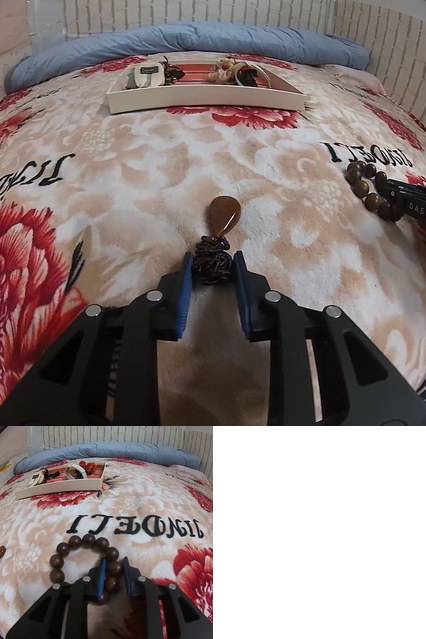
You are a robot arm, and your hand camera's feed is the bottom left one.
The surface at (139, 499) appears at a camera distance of 0.219 m.
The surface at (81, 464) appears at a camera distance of 0.330 m.
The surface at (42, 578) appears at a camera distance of 0.099 m.
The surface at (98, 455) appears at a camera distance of 0.652 m.
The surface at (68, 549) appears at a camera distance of 0.123 m.
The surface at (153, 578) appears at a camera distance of 0.099 m.
